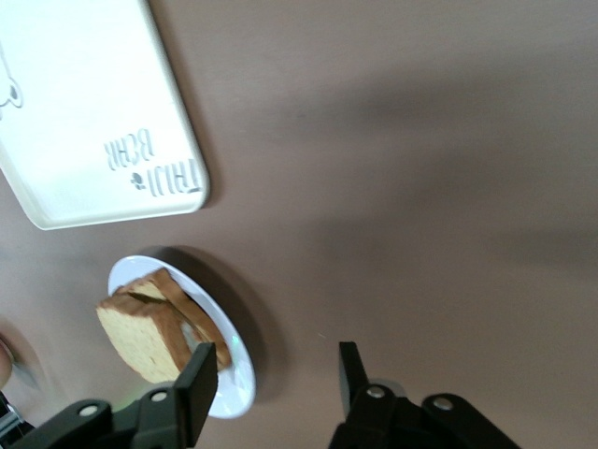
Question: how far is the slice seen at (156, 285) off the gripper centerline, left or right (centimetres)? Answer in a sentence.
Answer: To line the gripper up with the slice seen at (156, 285), it needs to move 12.7 centimetres left.

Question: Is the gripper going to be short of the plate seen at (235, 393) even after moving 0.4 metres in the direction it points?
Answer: No.

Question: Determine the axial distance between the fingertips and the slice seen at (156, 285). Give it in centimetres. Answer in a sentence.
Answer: In the pointing direction, the distance still to close between the jaws and the slice seen at (156, 285) is 18.5 centimetres.

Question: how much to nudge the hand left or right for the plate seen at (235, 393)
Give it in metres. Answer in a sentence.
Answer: The lateral move that lines the hand up with the plate seen at (235, 393) is 0.059 metres left.

